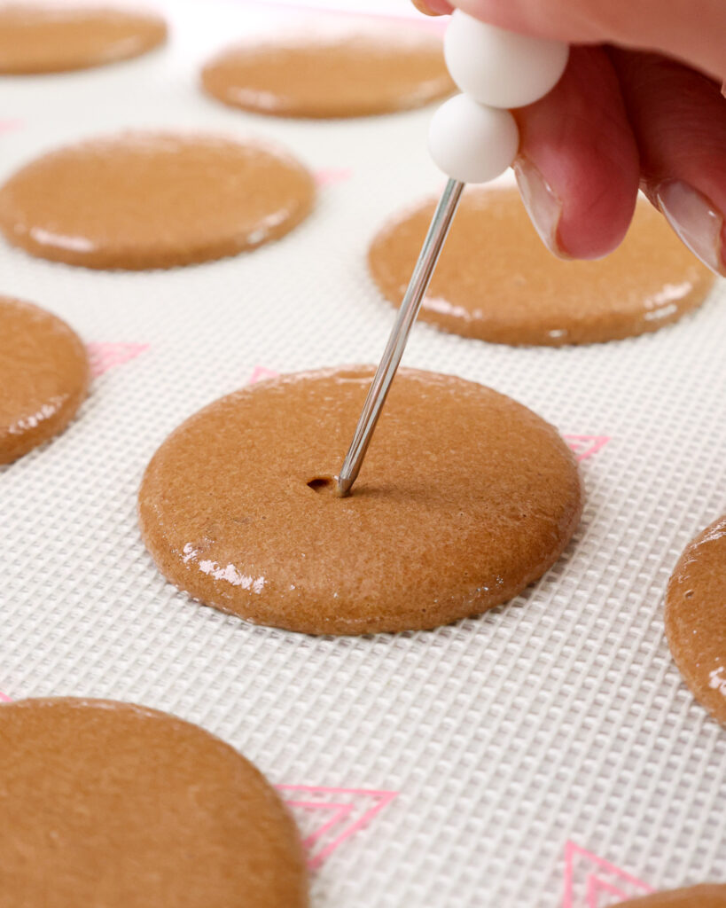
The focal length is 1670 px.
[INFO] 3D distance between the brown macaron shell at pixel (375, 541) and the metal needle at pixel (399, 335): 20 millimetres
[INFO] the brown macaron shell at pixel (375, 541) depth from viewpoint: 156 millimetres
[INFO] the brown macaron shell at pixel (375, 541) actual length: 43 millimetres
